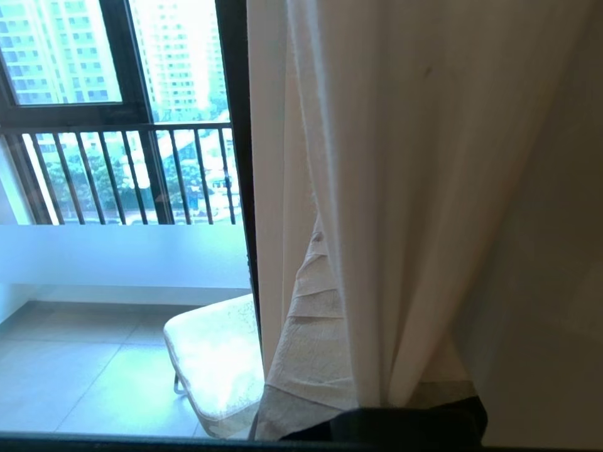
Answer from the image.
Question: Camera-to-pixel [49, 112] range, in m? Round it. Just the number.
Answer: 1.9

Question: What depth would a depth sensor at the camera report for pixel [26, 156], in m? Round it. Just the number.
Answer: 2.0

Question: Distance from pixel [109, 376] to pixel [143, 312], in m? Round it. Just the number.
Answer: 0.4

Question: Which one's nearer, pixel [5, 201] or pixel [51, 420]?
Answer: pixel [51, 420]

